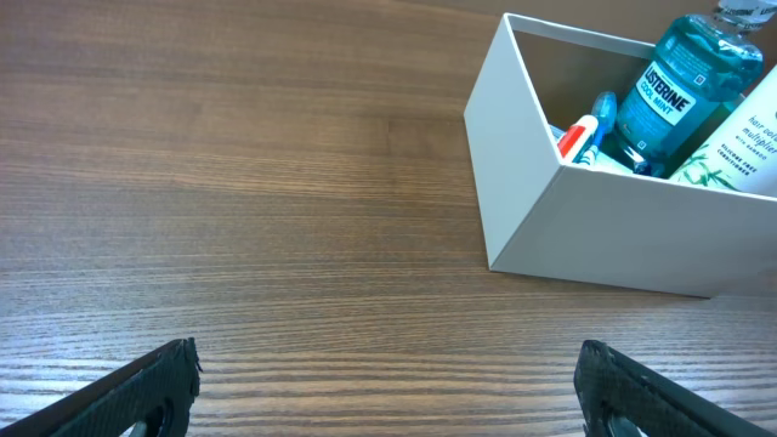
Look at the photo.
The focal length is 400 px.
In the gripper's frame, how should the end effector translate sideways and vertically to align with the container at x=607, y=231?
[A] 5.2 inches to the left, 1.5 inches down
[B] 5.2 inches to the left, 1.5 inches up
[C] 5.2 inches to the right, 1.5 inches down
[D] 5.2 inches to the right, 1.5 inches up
C
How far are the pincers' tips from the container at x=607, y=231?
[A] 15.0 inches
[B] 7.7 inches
B
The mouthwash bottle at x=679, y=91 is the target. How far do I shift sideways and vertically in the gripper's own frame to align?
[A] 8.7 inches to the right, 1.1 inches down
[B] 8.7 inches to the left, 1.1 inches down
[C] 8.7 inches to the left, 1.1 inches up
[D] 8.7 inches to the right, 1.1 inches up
D
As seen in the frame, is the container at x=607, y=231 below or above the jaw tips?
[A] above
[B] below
A
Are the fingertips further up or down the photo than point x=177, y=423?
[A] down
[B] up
B
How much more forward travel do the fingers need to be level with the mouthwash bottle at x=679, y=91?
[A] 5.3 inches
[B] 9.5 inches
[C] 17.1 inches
B
